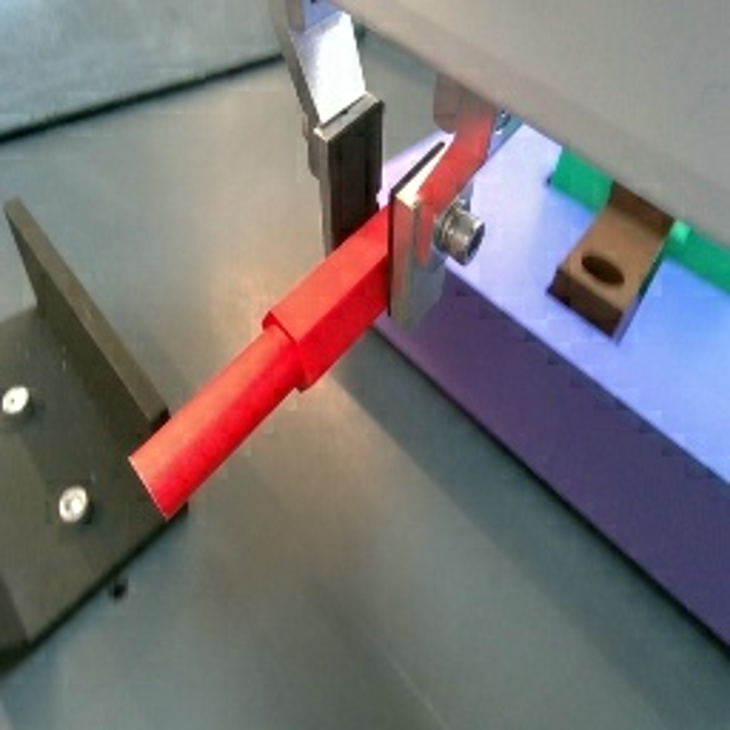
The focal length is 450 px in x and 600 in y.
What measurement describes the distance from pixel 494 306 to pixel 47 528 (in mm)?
183

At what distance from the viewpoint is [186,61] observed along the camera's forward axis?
380 mm

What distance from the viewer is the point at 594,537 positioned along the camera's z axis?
0.194m

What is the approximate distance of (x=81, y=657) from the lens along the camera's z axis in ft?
0.477

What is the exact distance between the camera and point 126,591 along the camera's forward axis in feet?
0.518

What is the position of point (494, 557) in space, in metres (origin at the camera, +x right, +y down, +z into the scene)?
(0.057, 0.060, 0.183)

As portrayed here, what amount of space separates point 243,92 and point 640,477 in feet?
1.228

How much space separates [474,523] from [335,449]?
65 mm

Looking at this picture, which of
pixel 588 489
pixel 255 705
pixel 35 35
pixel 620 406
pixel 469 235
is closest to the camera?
pixel 469 235

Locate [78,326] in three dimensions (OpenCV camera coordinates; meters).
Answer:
(-0.104, -0.011, 0.164)

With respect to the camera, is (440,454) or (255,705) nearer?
(255,705)

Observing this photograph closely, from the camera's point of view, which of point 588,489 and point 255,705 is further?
point 588,489

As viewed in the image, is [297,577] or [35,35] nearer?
[297,577]

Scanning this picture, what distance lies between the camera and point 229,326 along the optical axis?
0.236 meters

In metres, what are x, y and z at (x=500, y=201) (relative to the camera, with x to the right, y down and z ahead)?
(0.075, -0.064, 0.233)

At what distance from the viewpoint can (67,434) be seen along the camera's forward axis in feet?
0.593

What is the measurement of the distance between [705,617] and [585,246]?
0.398 feet

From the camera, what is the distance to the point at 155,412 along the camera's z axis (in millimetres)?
142

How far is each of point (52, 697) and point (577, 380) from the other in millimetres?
199

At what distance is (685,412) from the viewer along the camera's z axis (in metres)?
0.164

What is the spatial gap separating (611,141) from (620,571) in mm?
170

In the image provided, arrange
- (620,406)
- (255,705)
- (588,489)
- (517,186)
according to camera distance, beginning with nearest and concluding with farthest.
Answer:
(255,705) < (620,406) < (588,489) < (517,186)

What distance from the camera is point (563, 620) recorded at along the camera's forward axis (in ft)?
0.565
